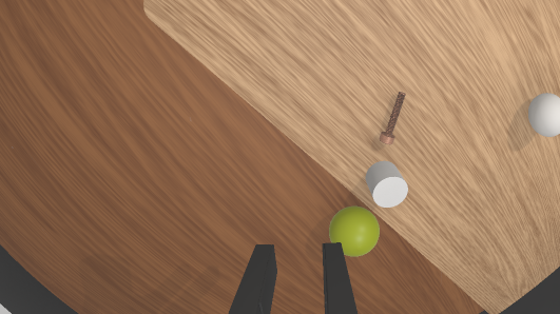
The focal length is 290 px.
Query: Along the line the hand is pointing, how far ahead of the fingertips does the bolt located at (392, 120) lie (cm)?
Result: Approx. 11.1 cm.
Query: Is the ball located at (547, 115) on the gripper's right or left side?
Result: That's right.
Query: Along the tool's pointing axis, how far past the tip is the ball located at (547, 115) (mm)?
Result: 94 mm more.
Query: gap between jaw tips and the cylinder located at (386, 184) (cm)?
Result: About 11.8 cm from the cylinder located at (386, 184).
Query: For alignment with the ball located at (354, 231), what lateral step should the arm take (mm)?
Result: Just about 36 mm right.
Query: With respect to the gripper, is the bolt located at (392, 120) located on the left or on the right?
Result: Right, that's it.
